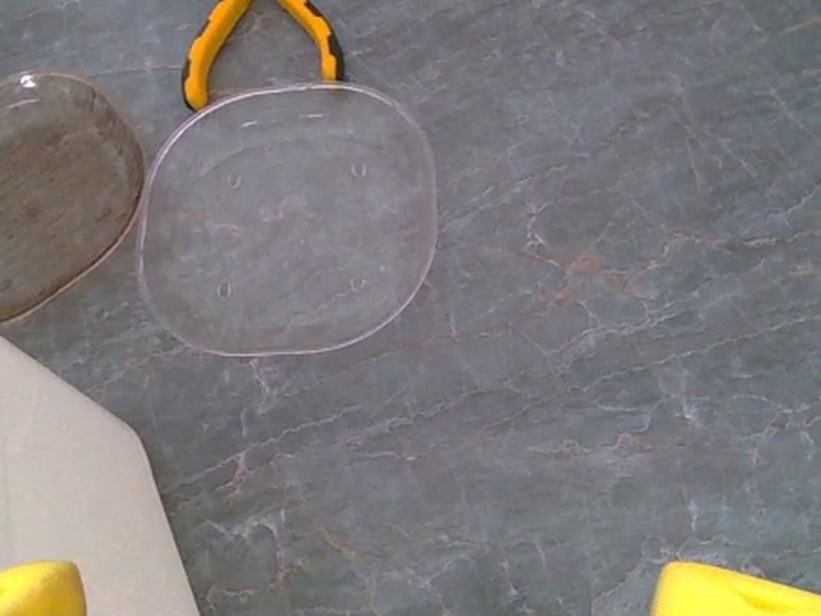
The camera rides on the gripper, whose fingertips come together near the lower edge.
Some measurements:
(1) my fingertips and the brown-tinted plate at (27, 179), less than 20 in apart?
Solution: Yes.
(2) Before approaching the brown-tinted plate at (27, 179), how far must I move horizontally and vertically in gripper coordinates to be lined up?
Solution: Left by 7.4 in and down by 1.4 in.
